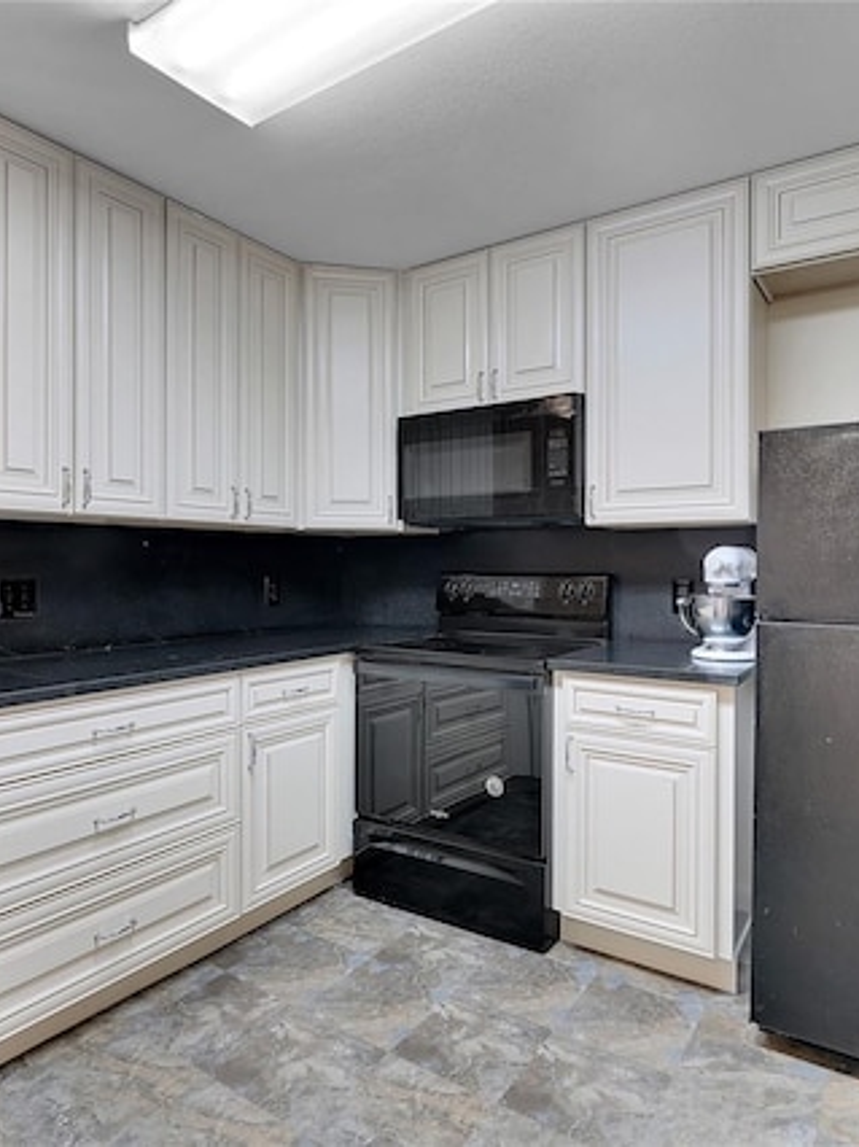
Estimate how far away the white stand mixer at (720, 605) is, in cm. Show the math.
Edge pixels: (720, 544), (719, 665)
Physical size ≈ 35.1 cm
Apparent size = √((720 − 719)² + (665 − 544)²) = 121 px
Focal length ≈ 770 px
Distance from the camera = focal length × physical size / apparent size = 770 × 35.1 / 121 = 223.4 cm
